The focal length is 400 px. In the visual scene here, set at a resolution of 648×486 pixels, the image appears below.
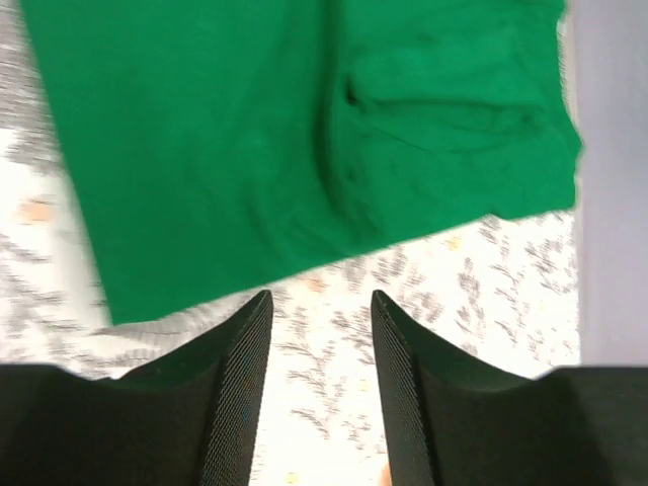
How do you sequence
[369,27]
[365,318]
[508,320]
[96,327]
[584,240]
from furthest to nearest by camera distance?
[584,240] > [508,320] > [365,318] > [369,27] > [96,327]

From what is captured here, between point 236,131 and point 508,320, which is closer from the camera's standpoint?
point 236,131

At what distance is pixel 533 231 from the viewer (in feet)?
1.22

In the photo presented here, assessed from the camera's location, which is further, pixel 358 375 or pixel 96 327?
pixel 358 375

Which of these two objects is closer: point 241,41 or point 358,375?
point 241,41

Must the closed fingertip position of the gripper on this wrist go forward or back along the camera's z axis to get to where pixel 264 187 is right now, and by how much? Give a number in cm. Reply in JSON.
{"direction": "forward", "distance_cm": 11.4}

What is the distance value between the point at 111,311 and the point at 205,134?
122 millimetres

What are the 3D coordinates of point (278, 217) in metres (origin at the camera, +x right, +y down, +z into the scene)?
(-0.031, -0.021, 0.269)

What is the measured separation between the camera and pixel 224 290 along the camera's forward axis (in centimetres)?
26.2

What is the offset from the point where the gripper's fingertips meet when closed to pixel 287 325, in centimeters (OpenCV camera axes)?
(-2.6, 3.7, 13.9)

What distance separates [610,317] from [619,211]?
0.11 metres

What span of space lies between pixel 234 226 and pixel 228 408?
18.9 cm

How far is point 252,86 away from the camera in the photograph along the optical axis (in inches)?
9.95

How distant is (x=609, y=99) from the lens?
362 mm

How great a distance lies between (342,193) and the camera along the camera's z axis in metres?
0.28

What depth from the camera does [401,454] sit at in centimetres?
8.6

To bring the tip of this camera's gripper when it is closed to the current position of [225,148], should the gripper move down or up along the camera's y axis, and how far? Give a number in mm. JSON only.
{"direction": "up", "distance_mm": 82}

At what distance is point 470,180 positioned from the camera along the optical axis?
0.32 meters

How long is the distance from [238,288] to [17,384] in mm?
234

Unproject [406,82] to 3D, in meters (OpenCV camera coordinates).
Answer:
(0.057, -0.115, 0.276)

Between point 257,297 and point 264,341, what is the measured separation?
0.64 inches

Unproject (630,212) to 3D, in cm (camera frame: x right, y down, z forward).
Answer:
(28.8, -3.3, 37.0)

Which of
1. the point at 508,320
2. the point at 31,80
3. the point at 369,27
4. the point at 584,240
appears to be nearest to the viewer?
the point at 31,80

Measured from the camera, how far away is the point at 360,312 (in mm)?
311

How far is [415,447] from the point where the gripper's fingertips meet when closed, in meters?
0.08

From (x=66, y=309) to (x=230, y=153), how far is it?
13.5cm

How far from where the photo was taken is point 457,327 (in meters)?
0.35
